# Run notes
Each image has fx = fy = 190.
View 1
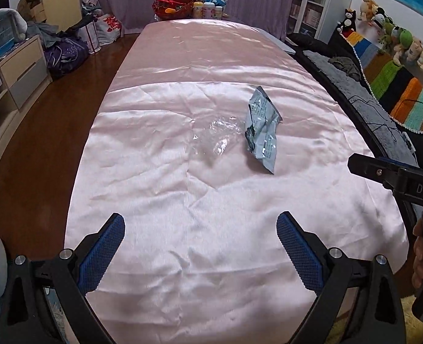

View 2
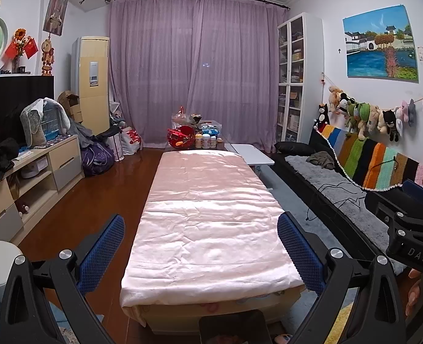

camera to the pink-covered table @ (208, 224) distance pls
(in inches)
24.0 inches.

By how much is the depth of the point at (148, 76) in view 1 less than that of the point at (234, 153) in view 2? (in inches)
37.9 inches.

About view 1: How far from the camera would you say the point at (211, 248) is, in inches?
6.9 inches.

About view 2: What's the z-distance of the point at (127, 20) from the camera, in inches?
73.1 inches.

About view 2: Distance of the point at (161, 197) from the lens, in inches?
29.4 inches.

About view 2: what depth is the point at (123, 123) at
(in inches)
93.0 inches.

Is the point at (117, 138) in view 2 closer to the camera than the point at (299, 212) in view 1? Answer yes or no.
No.

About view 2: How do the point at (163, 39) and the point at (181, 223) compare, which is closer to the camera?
The point at (181, 223).

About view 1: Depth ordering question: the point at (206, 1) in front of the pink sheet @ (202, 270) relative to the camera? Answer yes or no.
No.

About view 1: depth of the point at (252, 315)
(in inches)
5.4 inches.

